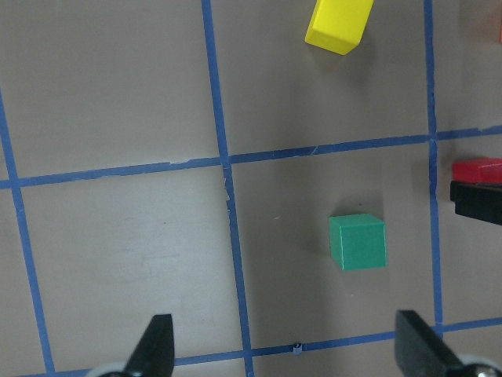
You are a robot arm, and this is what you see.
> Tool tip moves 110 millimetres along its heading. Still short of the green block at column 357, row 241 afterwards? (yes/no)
yes
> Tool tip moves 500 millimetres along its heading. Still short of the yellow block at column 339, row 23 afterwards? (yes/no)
no
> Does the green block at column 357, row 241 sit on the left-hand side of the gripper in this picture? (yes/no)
no
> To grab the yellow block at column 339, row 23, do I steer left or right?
right
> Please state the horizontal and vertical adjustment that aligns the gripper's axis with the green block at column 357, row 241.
right 95 millimetres, then down 22 millimetres
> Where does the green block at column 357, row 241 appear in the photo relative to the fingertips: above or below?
above
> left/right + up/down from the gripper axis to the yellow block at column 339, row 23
right 70 millimetres, then up 195 millimetres
